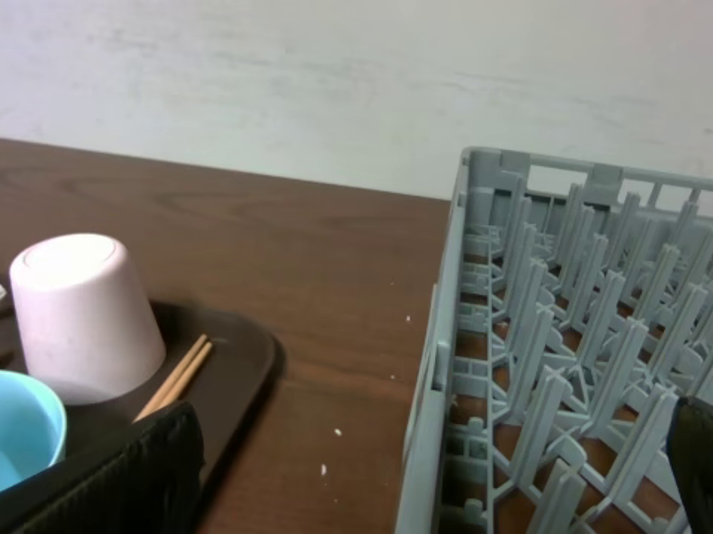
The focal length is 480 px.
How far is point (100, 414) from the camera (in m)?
0.283
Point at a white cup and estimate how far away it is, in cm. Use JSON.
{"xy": [92, 343], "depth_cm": 27.0}
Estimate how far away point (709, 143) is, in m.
0.548
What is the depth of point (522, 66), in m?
0.530
